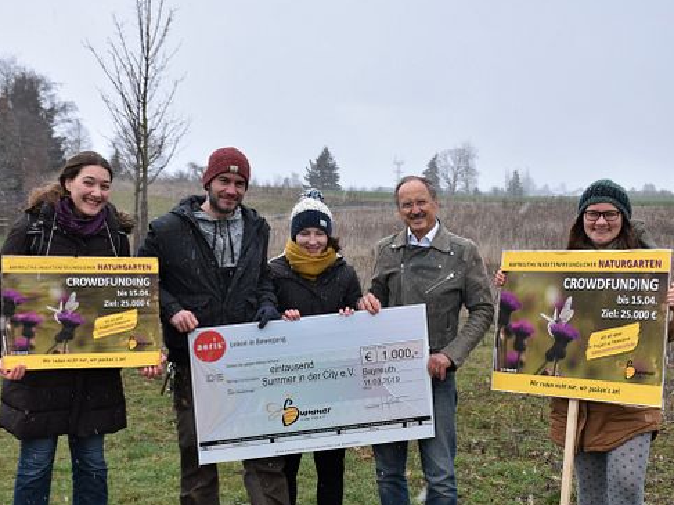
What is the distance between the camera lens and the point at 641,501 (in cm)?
365

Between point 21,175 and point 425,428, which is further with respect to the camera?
point 21,175

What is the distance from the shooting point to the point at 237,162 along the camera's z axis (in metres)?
4.16

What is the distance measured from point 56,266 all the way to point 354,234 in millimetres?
21635

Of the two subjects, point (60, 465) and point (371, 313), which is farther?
point (60, 465)

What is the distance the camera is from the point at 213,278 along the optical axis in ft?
13.7

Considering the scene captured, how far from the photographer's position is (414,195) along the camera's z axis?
4282 millimetres

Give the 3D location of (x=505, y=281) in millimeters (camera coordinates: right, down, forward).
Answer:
(981, 169, 4066)

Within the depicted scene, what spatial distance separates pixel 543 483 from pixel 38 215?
476cm

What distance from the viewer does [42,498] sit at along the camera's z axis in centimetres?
388

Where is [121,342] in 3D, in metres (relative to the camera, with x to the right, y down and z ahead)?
(-1.23, 0.51, 3.95)

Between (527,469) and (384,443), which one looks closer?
(384,443)

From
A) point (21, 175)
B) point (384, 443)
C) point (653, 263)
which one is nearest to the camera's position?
point (653, 263)

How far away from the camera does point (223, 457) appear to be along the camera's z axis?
4119 mm

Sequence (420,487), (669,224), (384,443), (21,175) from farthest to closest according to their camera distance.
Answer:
1. (21,175)
2. (669,224)
3. (420,487)
4. (384,443)

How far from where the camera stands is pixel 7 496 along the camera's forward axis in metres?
5.62

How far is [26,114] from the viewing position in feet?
155

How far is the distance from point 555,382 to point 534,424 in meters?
4.75

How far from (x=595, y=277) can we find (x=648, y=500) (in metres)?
3.02

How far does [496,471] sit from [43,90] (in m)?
52.9

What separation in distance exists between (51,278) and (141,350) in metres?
0.64

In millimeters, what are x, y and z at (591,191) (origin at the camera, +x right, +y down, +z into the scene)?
(1398, -334, 3850)

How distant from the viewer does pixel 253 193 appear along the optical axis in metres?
36.4
